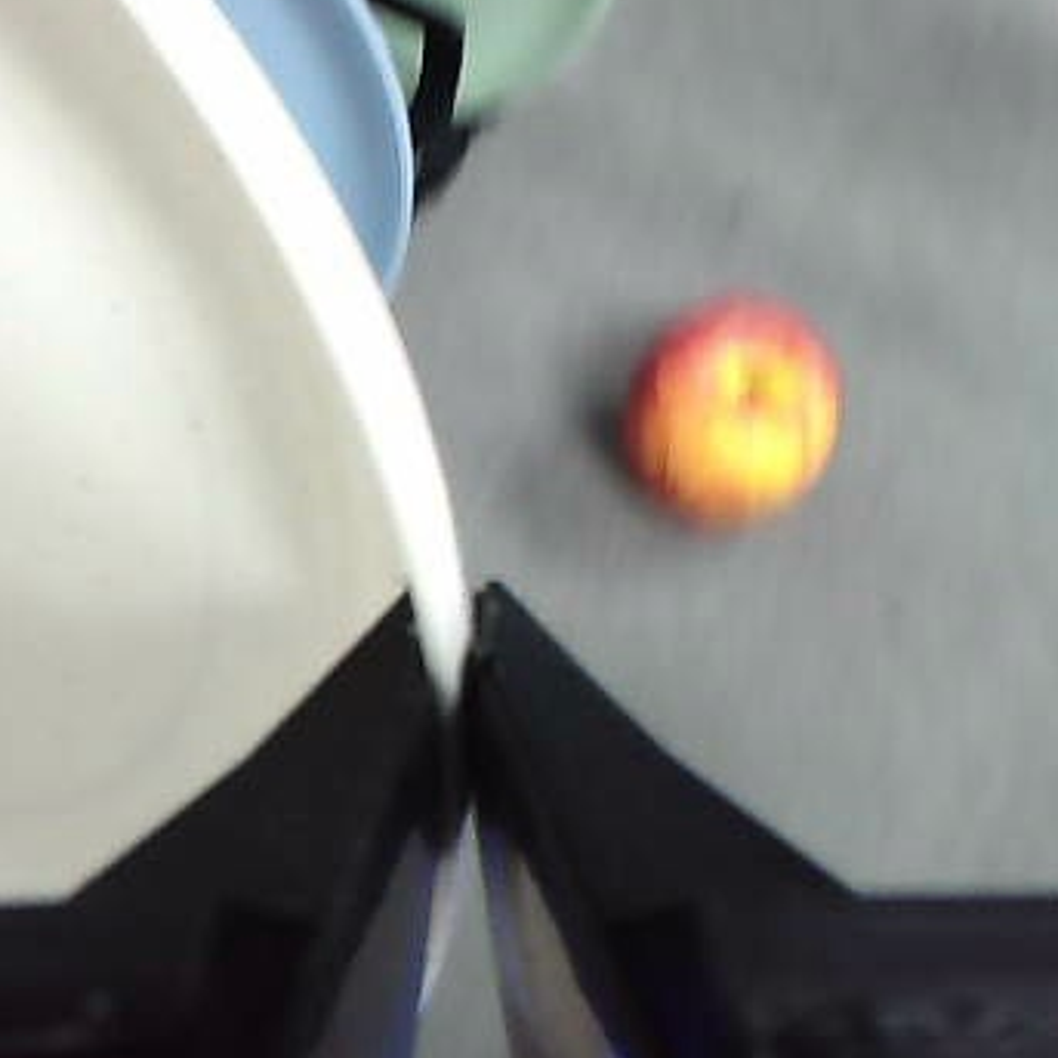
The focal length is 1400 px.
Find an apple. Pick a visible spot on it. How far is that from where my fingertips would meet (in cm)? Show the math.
Where the fingertips would meet: at (466, 684), depth ≈ 12.3 cm
Apple: at (735, 393), depth ≈ 46.7 cm
Ahead = object depth - fingertip depth = 46.7 - 12.3 = 34.4 cm
Right of the fingertips ≈ 9.3 cm
Down from the fingertips ≈ -1.4 cm
Straight-line distance = √(ahead² + right² + down²) = √(34.4² + 9.3² + (-1.4)²) = 35.7 cm
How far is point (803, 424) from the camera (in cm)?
46.7
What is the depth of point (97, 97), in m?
0.129
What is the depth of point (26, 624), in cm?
16.0
